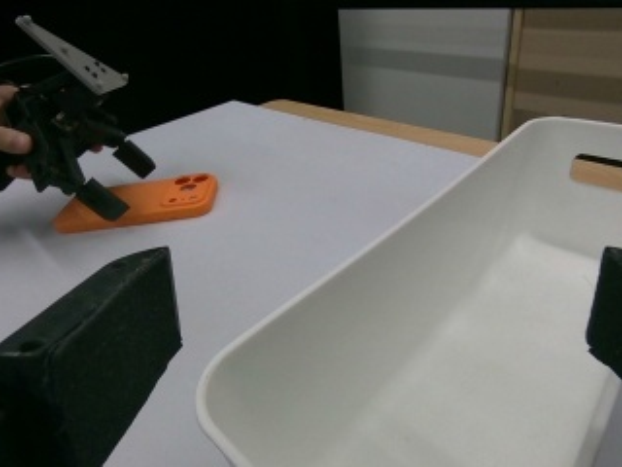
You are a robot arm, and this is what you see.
Input: From where this photo was taken, how far away is the surface at 341,244 (mm)? Just the number.
Output: 343
Input: Seen from the camera, which is farther off, the surface at 166,156 or the surface at 601,181?
Output: surface at 166,156
Input: Between the surface at 203,306 and the surface at 234,380, which is nearer the lens?
Output: surface at 234,380
Input: The surface at 315,148 — depth (mm)? Just the number.
Output: 521
Input: At what distance from the camera does the surface at 98,109 appear (mm)? Just the number.
Output: 439
